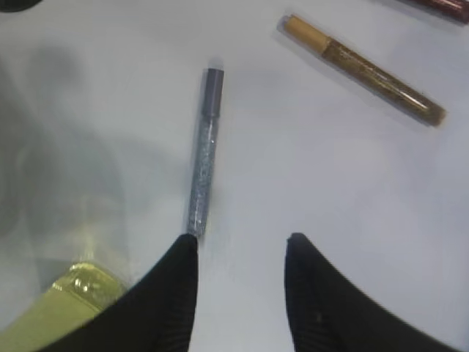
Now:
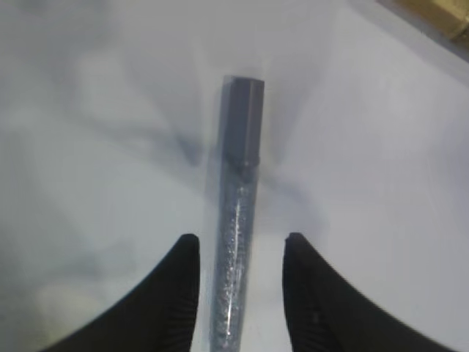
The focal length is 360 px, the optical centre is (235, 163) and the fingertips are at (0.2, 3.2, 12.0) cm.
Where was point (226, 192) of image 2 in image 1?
[200, 131]
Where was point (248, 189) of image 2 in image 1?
[213, 128]
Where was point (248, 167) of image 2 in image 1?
[213, 117]
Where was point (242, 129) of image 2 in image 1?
[211, 95]
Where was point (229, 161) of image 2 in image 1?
[203, 114]
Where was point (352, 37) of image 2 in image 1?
[272, 49]
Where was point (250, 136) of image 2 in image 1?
[215, 99]
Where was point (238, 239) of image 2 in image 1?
[206, 157]
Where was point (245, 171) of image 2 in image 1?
[212, 119]
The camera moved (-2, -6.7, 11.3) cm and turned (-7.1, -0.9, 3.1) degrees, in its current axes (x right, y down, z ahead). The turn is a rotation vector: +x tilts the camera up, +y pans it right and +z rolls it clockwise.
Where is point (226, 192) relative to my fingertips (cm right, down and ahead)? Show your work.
In image 1: (200, 131)
Lens distortion: small
Corrected for the turn = (200, 131) rotated by (7.1, 0.9, -3.1) degrees = (202, 87)
Shift in y = 87 - 192 = -105 px
Pixels from centre = 87 - 163 = -76 px
Depth = (focal length * move down - pixels from centre * move ahead) / shift = (360 * (-6.7) - (-76) * 11.3) / (-105) = (-2412 - (-858.8)) / (-105) = -1553.2 / (-105) = 14.8 cm
Right of the camera = (x - centre x) * depth / focal length = (226 - 235) * 14.8 / 360 = -0.4 cm
Down from the camera = (y - centre y) * depth / focal length = (192 - 163) * 14.8 / 360 = 1.2 cm
Offset = (right, down, depth) - fingertips = (-0.4, 1.2, 14.8) - (0.2, 3.2, 12.0) = (-0.6, -2.0, 2.8) cm
Between the fingers? no
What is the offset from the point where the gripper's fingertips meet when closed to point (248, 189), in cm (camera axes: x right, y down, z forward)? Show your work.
In image 1: (213, 128)
Lens distortion: small
Corrected for the turn = (213, 128) rotated by (7.1, 0.9, -3.1) degrees = (215, 83)
Shift in y = 83 - 189 = -106 px
Pixels from centre = 83 - 163 = -80 px
Depth = (focal length * move down - pixels from centre * move ahead) / shift = (360 * (-6.7) - (-80) * 11.3) / (-106) = (-2412 - (-904)) / (-106) = -1508 / (-106) = 14.2 cm
Right of the camera = (x - centre x) * depth / focal length = (248 - 235) * 14.2 / 360 = 0.5 cm
Down from the camera = (y - centre y) * depth / focal length = (189 - 163) * 14.2 / 360 = 1.0 cm
Offset = (right, down, depth) - fingertips = (0.5, 1.0, 14.2) - (0.2, 3.2, 12.0) = (0.3, -2.2, 2.2) cm
Between the fingers? no
